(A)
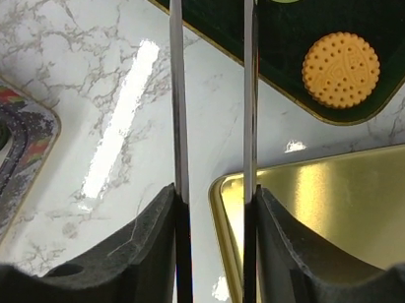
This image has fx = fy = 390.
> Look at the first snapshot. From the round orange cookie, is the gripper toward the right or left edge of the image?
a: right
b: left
b
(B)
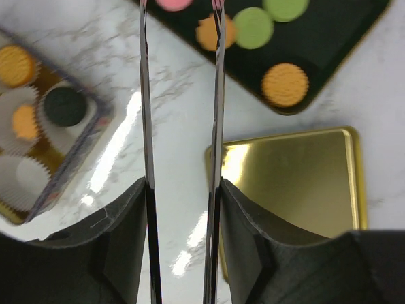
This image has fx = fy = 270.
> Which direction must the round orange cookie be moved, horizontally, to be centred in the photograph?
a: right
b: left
a
